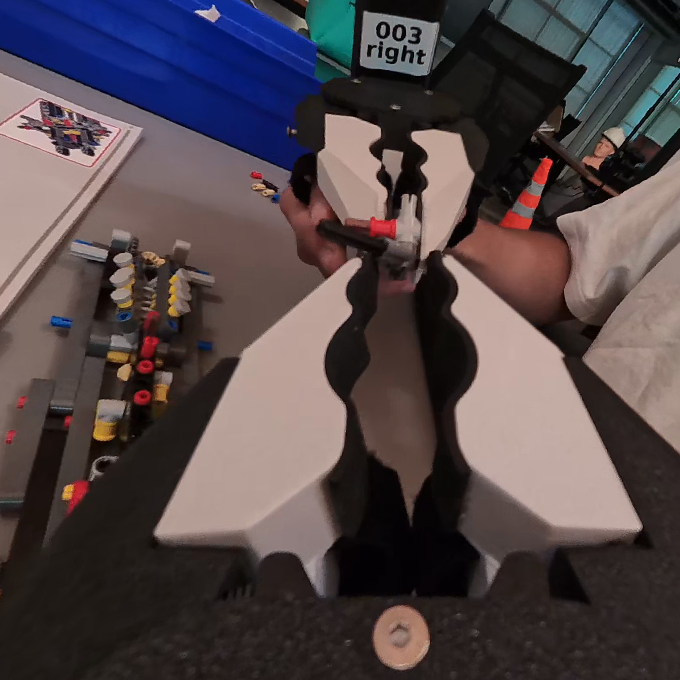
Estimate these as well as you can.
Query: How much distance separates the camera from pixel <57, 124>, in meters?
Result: Its depth is about 0.372 meters.
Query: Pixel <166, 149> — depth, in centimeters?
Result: 42.6 centimeters.
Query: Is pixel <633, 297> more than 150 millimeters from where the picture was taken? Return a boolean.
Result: true
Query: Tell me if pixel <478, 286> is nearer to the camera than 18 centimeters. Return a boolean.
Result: true
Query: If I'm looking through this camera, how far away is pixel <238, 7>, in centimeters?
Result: Around 56.2 centimeters.
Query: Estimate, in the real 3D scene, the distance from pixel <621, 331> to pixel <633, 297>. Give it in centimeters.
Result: roughly 3.5 centimeters
